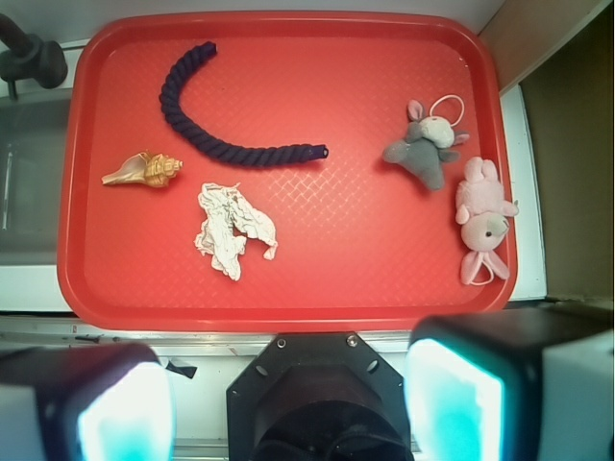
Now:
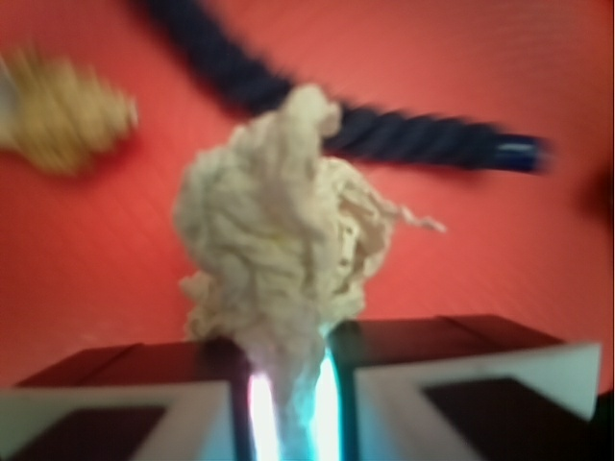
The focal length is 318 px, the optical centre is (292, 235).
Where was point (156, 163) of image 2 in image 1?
[189, 183]
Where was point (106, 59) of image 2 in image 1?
[167, 150]
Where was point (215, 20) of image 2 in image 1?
[202, 131]
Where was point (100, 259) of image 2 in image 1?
[173, 221]
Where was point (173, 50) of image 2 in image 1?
[190, 143]
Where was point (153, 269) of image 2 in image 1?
[192, 221]
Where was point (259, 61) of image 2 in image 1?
[219, 142]
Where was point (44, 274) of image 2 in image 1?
[152, 229]
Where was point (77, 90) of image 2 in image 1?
[164, 161]
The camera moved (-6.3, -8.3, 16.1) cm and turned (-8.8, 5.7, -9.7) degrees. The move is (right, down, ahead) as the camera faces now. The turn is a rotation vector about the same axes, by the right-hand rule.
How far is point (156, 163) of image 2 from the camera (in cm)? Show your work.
Same point in image 1: (189, 183)
Lens distortion: small
Corrected for the turn = (189, 183) rotated by (8.8, -5.7, 9.7) degrees = (163, 107)
Shift in y = 107 - 163 = -56 px
Pixels from centre = 107 - 235 = -128 px
Depth = (focal length * move down - pixels from centre * move ahead) / shift = (318 * (-8.3) - (-128) * 16.1) / (-56) = (-2639.4 - (-2060.8)) / (-56) = -578.6 / (-56) = 10.3 cm
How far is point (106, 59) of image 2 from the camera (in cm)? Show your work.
Same point in image 1: (167, 150)
Lens distortion: too large to triangulate
Depth by eye ~ 9.6 cm
